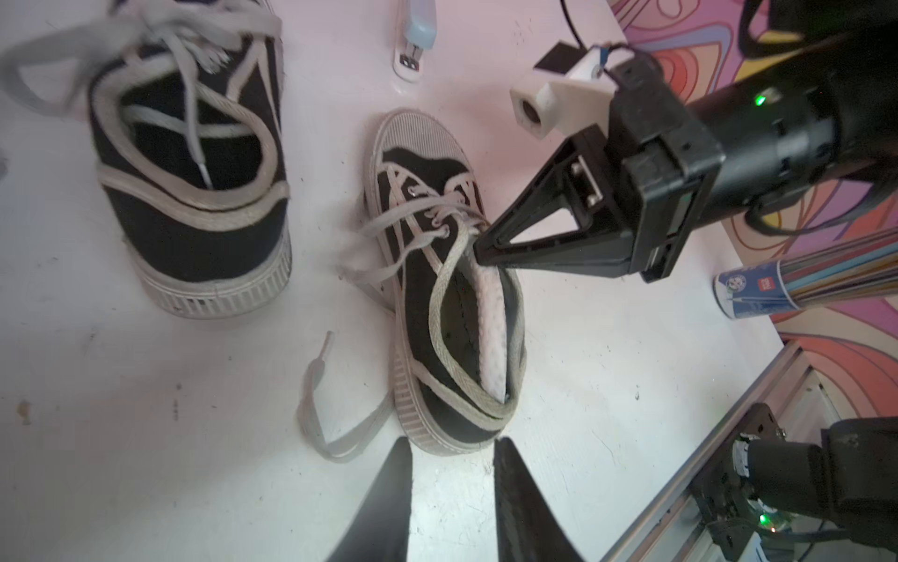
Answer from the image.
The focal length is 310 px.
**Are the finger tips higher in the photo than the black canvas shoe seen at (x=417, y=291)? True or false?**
False.

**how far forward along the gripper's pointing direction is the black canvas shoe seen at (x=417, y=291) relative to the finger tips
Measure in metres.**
0.097

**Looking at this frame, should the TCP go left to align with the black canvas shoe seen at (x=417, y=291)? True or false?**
True.

